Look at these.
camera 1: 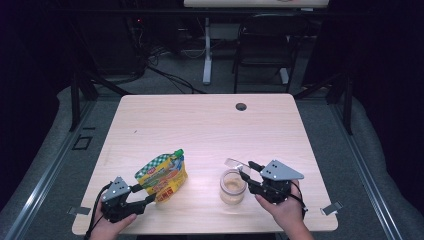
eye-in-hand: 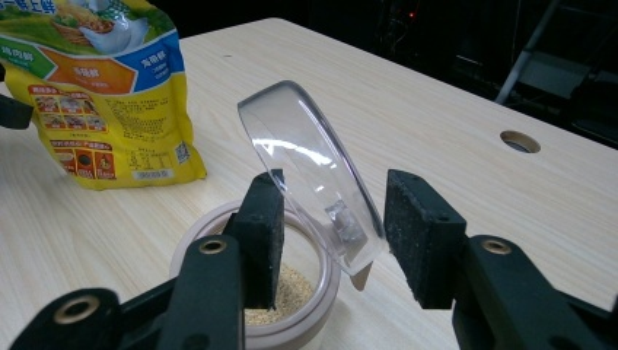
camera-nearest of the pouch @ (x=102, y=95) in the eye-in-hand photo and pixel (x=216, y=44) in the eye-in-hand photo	The pouch @ (x=102, y=95) in the eye-in-hand photo
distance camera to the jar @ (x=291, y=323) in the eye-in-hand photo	13.0 cm
